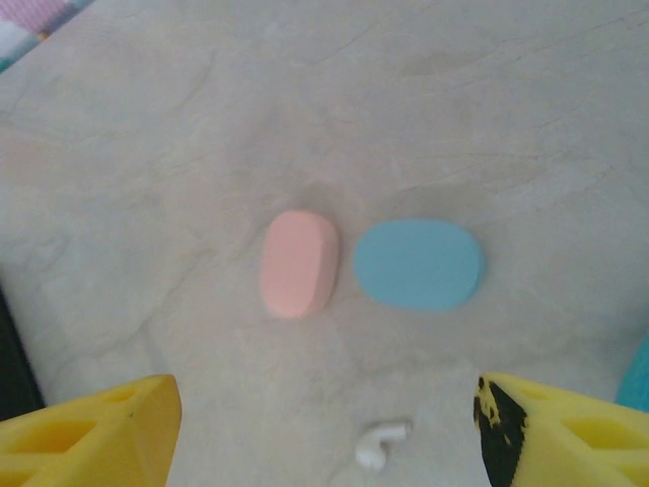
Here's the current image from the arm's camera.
**Question:** Tell me whether the earbud at (380, 443) is above or below the gripper axis in the wrist view, and how far. Measure in centimeters. Leave out the unit. Positive means up.
**Answer:** -11.3

**Question:** I want to know how far the earbud at (380, 443) is from the camera. Measure in centimeters. Leave out the unit.
**Answer:** 20.8

**Question:** Does the extended centerline of the gripper come within 2 centimeters of the pink case at (298, 263)?
**Answer:** No

**Question:** In the left-right direction, how far is the earbud at (380, 443) from the fingers (centimeters)? Leave out the unit. Positive means left.
**Answer:** -3.0

